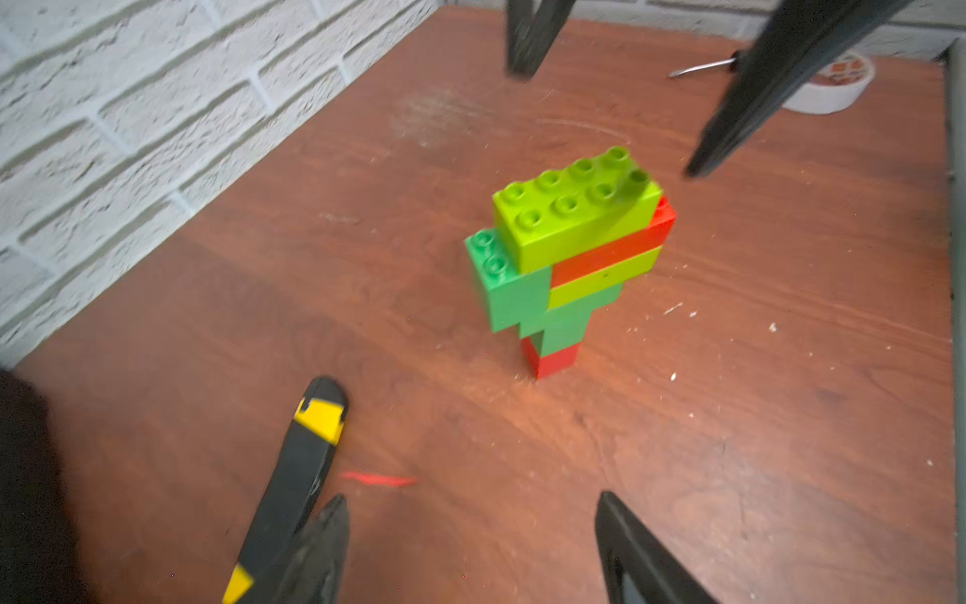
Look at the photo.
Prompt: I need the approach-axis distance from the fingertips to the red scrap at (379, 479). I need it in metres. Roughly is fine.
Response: Roughly 0.10 metres.

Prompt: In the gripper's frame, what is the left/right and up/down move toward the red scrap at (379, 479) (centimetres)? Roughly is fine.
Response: 7 centimetres to the left, then 12 centimetres down.

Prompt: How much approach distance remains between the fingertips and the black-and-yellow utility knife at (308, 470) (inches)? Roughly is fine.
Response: Roughly 4 inches.

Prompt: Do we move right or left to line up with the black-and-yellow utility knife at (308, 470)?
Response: Left.

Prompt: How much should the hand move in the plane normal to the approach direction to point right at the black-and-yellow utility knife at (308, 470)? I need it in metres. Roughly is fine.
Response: 0.12 metres to the left, then 0.11 metres down.

